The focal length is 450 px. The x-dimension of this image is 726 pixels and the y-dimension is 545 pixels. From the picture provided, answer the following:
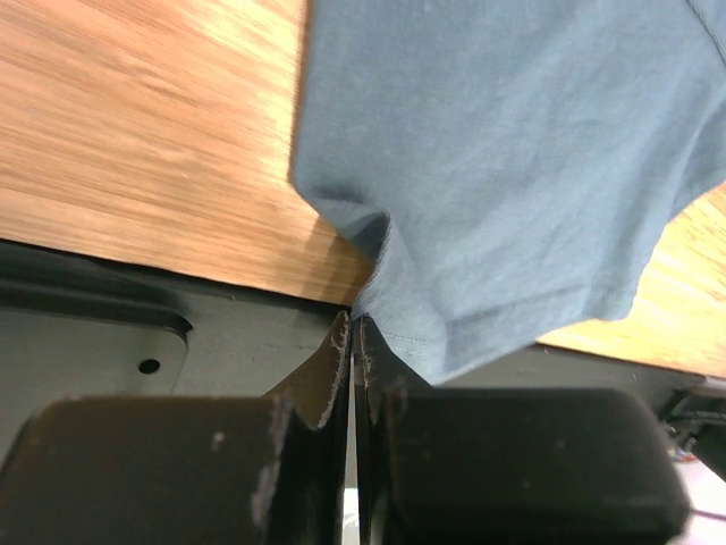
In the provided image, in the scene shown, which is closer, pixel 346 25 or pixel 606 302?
pixel 346 25

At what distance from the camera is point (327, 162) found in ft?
0.440

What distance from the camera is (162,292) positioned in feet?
0.450

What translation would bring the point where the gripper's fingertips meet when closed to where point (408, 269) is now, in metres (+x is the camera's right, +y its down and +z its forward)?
(0.020, -0.020, 0.013)

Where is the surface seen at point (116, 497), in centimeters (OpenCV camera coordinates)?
(-1.7, 1.5, 2.9)

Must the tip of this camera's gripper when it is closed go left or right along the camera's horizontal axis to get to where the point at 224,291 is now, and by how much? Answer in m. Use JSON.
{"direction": "left", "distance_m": 0.042}

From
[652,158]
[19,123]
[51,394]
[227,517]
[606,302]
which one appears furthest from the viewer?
[606,302]

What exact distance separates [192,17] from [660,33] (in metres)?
0.160

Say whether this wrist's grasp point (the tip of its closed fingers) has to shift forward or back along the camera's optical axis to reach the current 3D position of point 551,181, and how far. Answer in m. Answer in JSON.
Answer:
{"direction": "forward", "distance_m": 0.026}

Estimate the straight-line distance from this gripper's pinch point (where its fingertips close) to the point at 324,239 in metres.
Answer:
0.032

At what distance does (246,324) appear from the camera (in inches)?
6.13

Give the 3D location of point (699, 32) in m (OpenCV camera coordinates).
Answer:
(0.125, -0.091, 0.165)

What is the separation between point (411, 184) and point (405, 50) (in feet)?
0.136

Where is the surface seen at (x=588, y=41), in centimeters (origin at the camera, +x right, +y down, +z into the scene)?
(7.6, -7.9, 14.9)

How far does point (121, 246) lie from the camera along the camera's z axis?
0.125 metres

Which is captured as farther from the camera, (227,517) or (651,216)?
(651,216)

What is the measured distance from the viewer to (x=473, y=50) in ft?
0.438

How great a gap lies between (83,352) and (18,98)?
0.070 meters

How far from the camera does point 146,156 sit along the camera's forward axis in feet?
0.376

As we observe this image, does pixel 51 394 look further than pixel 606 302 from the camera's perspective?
No

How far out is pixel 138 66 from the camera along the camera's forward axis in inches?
4.08

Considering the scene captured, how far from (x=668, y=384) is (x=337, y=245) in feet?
1.125

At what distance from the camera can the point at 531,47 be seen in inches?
5.54

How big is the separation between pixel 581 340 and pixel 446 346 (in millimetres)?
113

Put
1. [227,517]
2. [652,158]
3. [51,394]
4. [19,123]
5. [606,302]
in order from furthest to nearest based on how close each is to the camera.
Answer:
[606,302]
[652,158]
[51,394]
[19,123]
[227,517]

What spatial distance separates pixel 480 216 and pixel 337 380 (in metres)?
0.101

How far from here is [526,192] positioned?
173 mm
